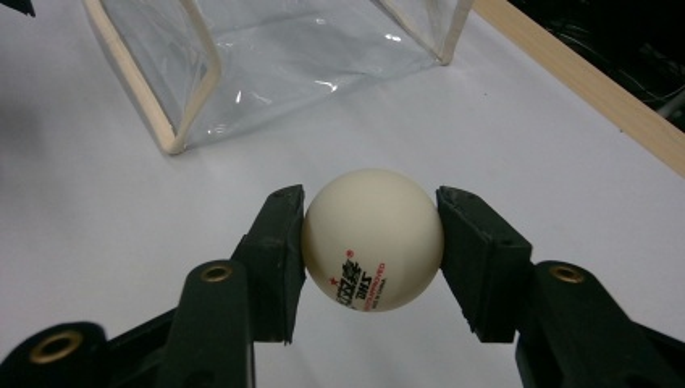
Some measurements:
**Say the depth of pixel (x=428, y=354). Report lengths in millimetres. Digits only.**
180

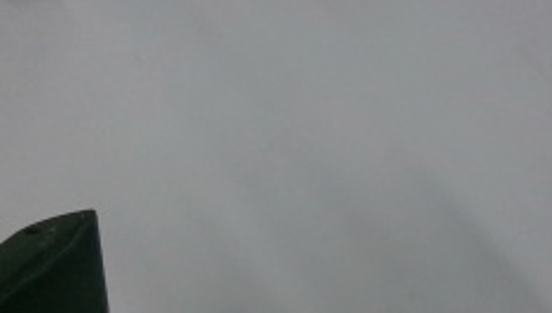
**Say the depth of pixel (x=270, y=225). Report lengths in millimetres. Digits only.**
203

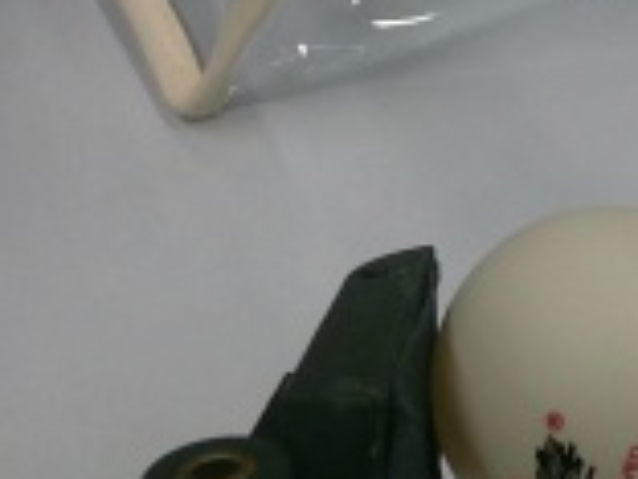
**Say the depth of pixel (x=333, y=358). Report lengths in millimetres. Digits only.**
77

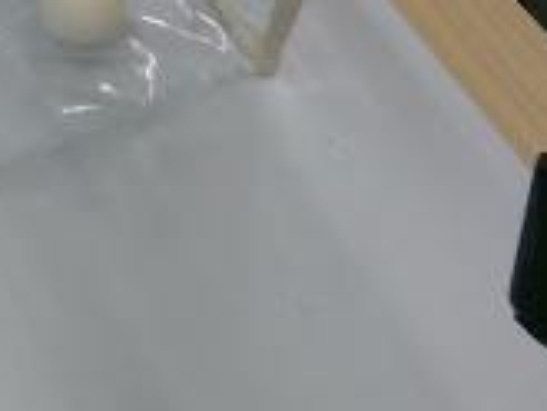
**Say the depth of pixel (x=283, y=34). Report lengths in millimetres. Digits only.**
330

